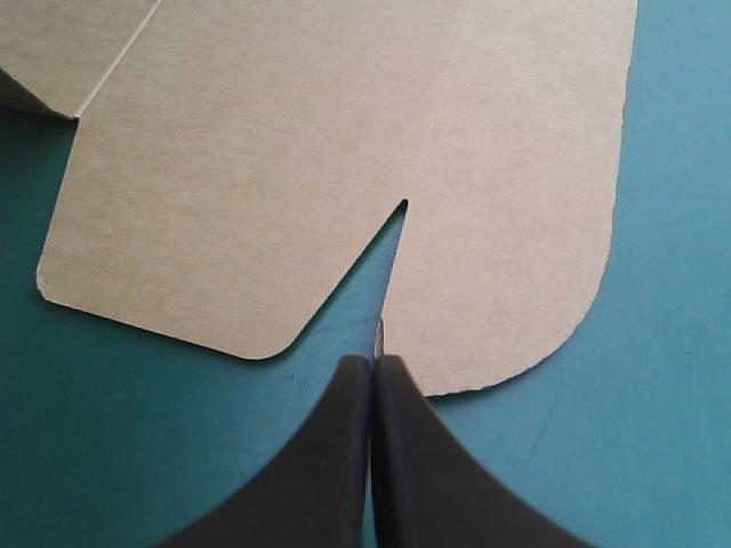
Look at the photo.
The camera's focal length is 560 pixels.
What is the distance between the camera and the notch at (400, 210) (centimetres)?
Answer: 27.3
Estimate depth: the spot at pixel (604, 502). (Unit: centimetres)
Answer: 21.7
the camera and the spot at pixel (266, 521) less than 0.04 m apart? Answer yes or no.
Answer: No
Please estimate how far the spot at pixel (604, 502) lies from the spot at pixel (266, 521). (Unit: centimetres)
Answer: 19.7
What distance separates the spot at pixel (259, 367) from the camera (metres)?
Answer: 0.236
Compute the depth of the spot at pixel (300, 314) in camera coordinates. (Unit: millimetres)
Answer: 246
